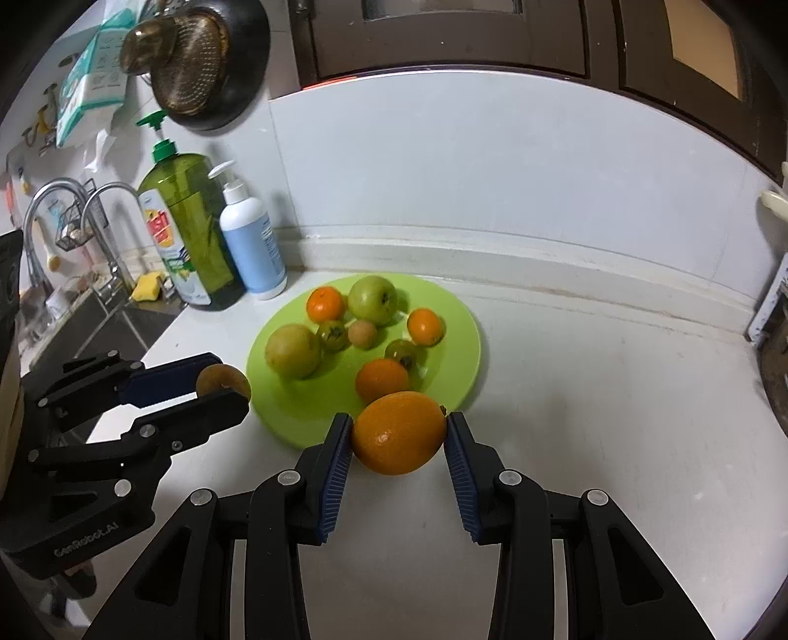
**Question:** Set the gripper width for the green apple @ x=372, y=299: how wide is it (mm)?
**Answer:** about 49 mm

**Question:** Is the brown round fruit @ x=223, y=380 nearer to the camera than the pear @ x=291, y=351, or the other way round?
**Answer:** the brown round fruit

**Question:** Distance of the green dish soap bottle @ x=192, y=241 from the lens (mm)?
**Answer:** about 296 mm

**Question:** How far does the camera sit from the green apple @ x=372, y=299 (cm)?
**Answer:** about 28.0 cm

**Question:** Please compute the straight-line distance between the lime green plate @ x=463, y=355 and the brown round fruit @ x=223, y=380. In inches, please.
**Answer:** about 7.5 in

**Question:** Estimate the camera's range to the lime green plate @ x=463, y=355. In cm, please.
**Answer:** about 25.5 cm

